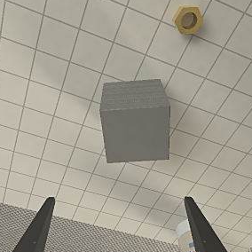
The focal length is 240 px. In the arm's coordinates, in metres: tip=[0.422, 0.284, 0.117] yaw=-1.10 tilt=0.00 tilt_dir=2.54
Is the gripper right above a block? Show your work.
Block: pixel (135, 121)
Going straight down, the gripper lands at: (120, 129)
Error right in the picture: about 0.011 m
Error up in the picture: about 0.008 m
Picture right, in the arm's axes = (cos(yaw), sin(yaw)) = (cos(-1.10), sin(-1.10)) = (0.454, -0.891)
Picture up, in the arm's axes = (-sin(yaw), cos(yaw)) = (0.891, 0.454)
Move = error right * picture right + error up * picture up = 0.011 * (0.454, -0.891) + 0.008 * (0.891, 0.454) = (0.012, -0.006) m
New position = tip + move = (0.422, 0.284) + (0.012, -0.006) = (0.434, 0.278) m
Distance to move = sqrt(0.012^2 + (-0.006)^2) = 0.013 m
Lined up (within 0.02 m)? 0.013 < 0.02, so yes
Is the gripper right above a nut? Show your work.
Nut: pixel (194, 23)
Going straight down, the gripper lands at: (120, 129)
Error right in the picture: about 0.057 m
Error up in the picture: about 0.070 m
Picture right, in the arm's axes = (cos(yaw), sin(yaw)) = (cos(-1.10), sin(-1.10)) = (0.454, -0.891)
Picture up, in the arm's axes = (-sin(yaw), cos(yaw)) = (0.891, 0.454)
Move = error right * picture right + error up * picture up = 0.057 * (0.454, -0.891) + 0.070 * (0.891, 0.454) = (0.088, -0.019) m
New position = tip + move = (0.422, 0.284) + (0.088, -0.019) = (0.510, 0.265) m
Distance to move = sqrt(0.088^2 + (-0.019)^2) = 0.090 m
Lined up (within 0.02 m)? 0.090 >= 0.02, so no
